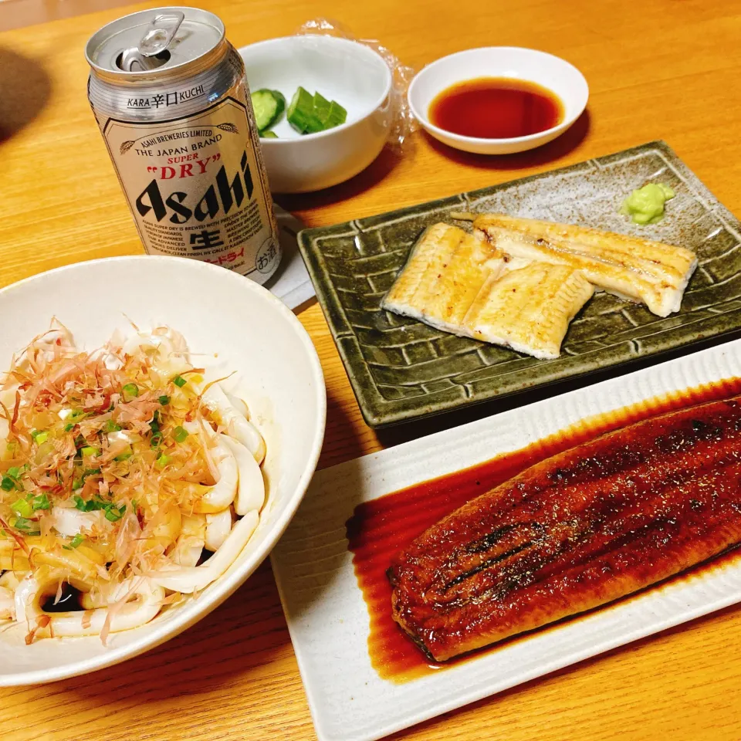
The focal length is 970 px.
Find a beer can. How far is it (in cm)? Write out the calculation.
Location: (184, 139)
Edges: (133, 14), (258, 282)
Span in the image = sqrt((258 - 133)**2 + (282 - 14)**2) = 296 px
Physical span ~ 11.7 cm
Depth = focal length * physical span / span in the image = 970 * 11.7 / 296 = 38.3 cm
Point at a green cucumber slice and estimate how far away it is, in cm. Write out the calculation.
Location: (302, 113)
Edges: (299, 87), (309, 132)
Span in the image = sqrt((309 - 299)**2 + (132 - 87)**2) = 46 px
Physical span ~ 2.3 cm
Depth = focal length * physical span / span in the image = 970 * 2.3 / 46 = 48.5 cm
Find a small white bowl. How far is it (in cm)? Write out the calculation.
Location: (499, 68)
Edges: (408, 94), (587, 88)
Span in the image = sqrt((587 - 408)**2 + (94 - 88)**2) = 179 px
Physical span ~ 9.8 cm
Depth = focal length * physical span / span in the image = 970 * 9.8 / 179 = 53.1 cm
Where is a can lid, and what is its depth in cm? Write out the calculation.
Location: (153, 40)
Edges: (85, 55), (222, 26)
Span in the image = sqrt((222 - 85)**2 + (55 - 26)**2) = 140 px
Physical span ~ 5.5 cm
Depth = focal length * physical span / span in the image = 970 * 5.5 / 140 = 38.1 cm
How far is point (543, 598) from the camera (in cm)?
34.0
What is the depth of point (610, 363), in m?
0.40
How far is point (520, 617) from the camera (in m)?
0.34
